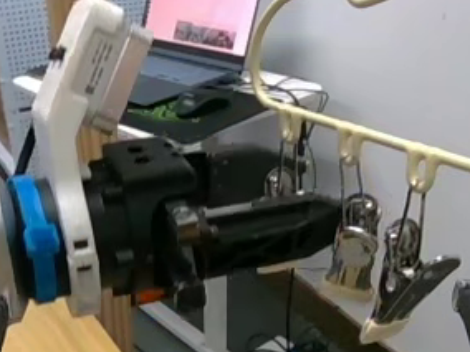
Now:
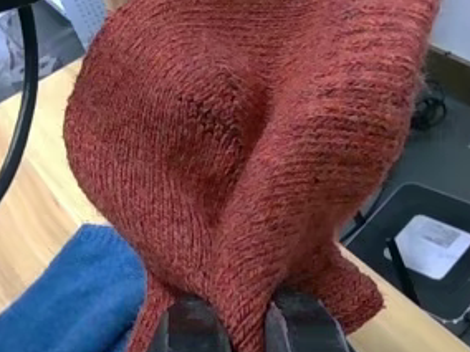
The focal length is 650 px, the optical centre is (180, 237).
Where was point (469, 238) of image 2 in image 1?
out of view
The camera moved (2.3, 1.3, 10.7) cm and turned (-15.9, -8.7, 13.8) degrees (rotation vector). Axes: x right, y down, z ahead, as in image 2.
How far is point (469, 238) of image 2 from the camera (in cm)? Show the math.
Same point in image 1: out of view, so can't triangulate
Estimated depth ≈ 102.0 cm
